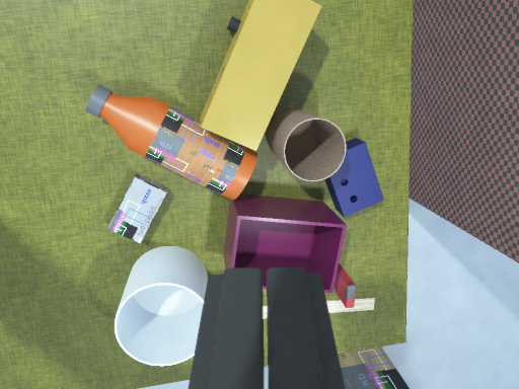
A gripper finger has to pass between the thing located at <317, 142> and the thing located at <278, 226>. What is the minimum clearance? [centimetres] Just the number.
4
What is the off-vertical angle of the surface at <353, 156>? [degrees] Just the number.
90
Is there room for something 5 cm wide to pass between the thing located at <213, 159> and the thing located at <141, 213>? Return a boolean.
false
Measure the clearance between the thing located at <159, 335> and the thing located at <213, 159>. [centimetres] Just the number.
9
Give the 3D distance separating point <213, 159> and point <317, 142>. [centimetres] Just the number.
13
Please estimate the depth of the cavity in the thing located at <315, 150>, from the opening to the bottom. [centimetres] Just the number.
9
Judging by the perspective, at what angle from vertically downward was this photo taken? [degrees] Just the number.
18
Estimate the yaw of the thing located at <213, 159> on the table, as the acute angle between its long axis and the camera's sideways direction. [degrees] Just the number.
30
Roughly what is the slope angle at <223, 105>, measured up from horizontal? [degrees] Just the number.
0
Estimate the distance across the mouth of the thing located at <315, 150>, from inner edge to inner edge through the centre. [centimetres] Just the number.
6
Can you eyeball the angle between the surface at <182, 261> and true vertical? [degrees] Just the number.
1
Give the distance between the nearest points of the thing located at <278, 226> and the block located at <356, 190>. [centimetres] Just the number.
1
